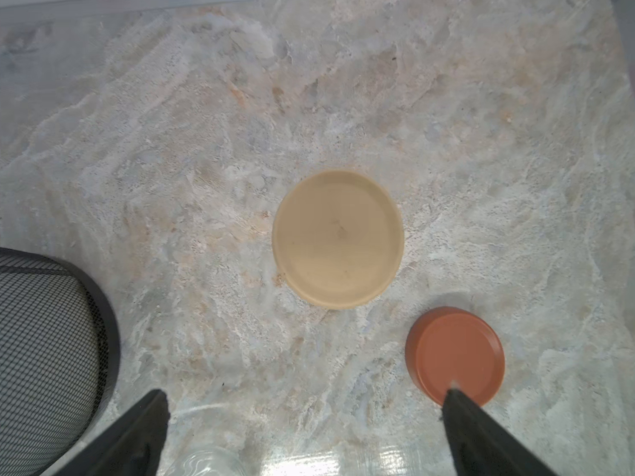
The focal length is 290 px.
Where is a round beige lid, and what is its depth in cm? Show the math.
Location: (337, 237)
Opposite edges: (272, 239), (403, 239)
Span in the image = 403 − 272 = 131 px
True span ≈ 8.0 cm
Depth = focal length × true span ÷ span in the image = 290 × 8.0 ÷ 131 = 17.7 cm
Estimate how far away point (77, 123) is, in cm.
30.0
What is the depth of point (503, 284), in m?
0.282
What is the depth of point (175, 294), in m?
0.282
